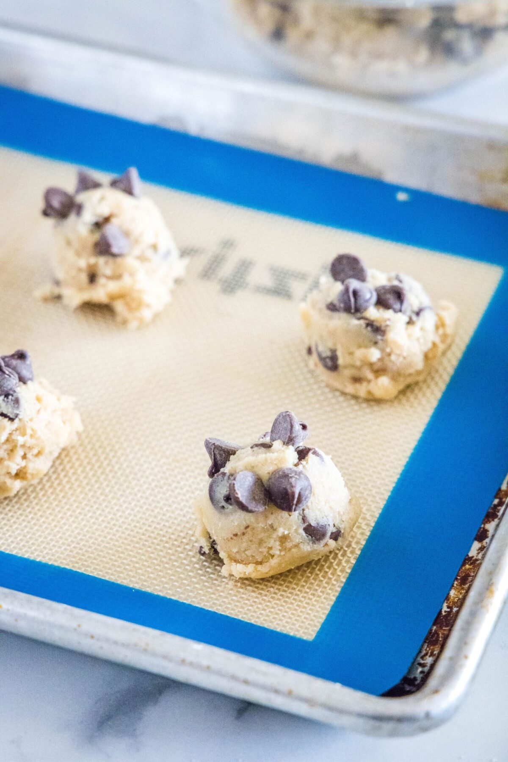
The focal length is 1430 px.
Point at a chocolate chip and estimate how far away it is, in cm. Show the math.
Pixel: (289, 489)
Edge pixels: (276, 471), (303, 507)
Size in the image = sqrt((303 - 276)^2 + (507 - 471)^2) = 45 px
Physical size ≈ 1.3 cm
Depth = focal length * physical size / size in the image = 1430 * 1.3 / 45 = 41.3 cm
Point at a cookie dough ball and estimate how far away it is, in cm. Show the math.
Pixel: (272, 503)
Edge pixels: (200, 544), (336, 468)
Size in the image = sqrt((336 - 200)^2 + (544 - 468)^2) = 156 px
Physical size ≈ 4.6 cm
Depth = focal length * physical size / size in the image = 1430 * 4.6 / 156 = 42.2 cm
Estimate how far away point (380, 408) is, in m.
0.474
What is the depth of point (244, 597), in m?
0.417
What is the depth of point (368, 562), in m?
0.425
